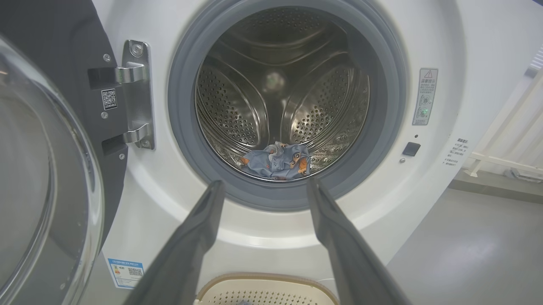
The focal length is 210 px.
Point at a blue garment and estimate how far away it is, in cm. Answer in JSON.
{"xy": [280, 163], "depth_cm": 41.1}
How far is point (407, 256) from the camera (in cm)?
68.1
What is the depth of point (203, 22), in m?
0.21
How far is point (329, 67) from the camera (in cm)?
54.6
